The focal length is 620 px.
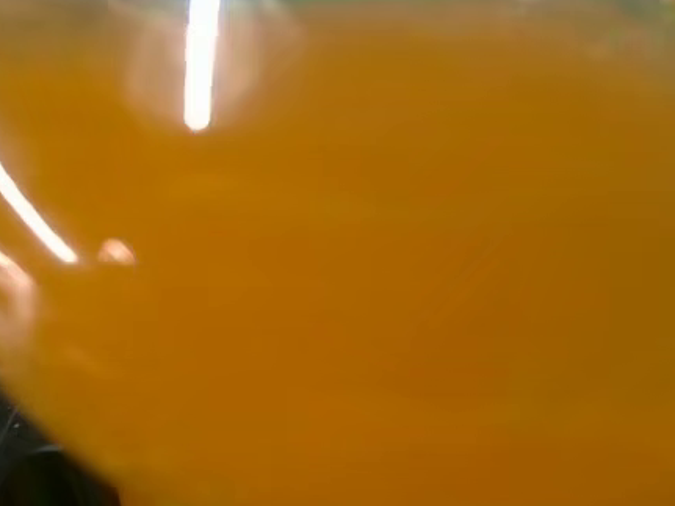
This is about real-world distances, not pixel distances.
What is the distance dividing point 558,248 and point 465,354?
25mm

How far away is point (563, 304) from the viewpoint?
0.099 meters

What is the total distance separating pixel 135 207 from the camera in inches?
4.89

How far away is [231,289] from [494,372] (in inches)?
1.76

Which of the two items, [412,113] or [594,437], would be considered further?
[412,113]

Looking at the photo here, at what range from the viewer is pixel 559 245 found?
0.104m

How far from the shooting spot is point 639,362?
9.7 cm

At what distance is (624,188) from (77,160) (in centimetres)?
11.6

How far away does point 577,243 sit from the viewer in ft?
0.344

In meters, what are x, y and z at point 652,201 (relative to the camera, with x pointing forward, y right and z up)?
(0.113, 0.056, 0.009)

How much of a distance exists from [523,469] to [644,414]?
0.067ft

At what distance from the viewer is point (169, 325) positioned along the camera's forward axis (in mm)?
108

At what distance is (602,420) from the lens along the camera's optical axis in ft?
0.309

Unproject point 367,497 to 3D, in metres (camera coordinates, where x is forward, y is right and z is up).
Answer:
(0.094, 0.004, -0.036)

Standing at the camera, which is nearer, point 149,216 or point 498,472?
point 498,472

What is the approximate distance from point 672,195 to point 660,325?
0.092ft

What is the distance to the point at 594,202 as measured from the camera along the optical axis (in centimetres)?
11.0

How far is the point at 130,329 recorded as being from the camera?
0.362 feet

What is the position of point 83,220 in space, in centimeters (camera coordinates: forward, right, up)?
(12.8, -5.4, 0.7)

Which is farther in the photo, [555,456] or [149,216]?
[149,216]

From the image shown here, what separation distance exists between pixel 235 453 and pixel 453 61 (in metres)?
0.095
